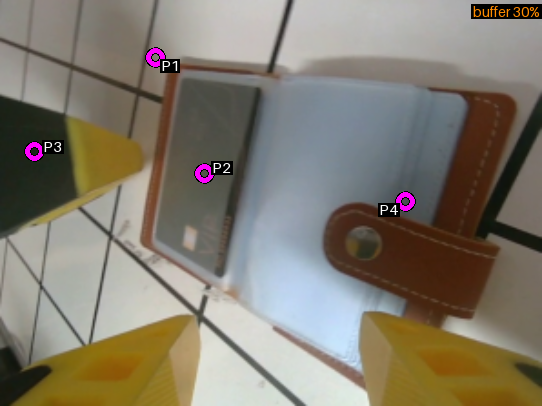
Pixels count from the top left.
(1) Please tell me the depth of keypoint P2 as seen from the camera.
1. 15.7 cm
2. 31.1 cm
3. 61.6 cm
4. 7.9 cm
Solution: 1.
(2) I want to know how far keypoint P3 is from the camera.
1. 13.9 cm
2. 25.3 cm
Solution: 1.
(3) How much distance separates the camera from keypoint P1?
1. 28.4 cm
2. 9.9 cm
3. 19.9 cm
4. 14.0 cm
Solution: 3.
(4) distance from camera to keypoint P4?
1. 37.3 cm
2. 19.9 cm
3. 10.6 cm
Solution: 3.
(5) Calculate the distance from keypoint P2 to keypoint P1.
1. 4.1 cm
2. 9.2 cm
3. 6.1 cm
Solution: 2.
